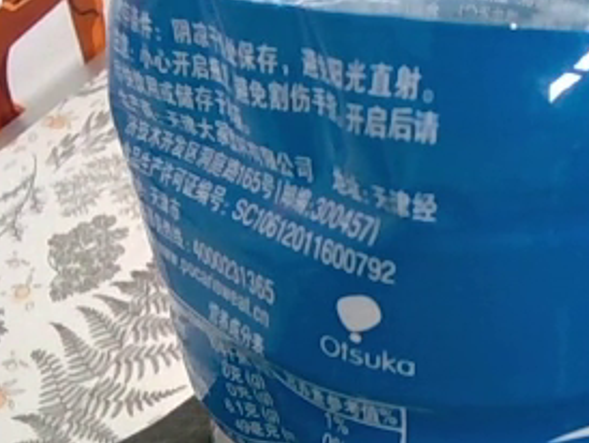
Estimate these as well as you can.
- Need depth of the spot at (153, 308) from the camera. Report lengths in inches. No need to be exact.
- 22 in.
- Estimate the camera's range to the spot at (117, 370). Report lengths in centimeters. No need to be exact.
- 53 cm.
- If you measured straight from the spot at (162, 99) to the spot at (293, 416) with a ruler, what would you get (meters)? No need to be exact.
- 0.03 m.
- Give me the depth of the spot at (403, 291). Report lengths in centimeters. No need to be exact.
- 6 cm.
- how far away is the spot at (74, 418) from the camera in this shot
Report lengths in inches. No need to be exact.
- 20 in.
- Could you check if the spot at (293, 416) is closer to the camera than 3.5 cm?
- No.
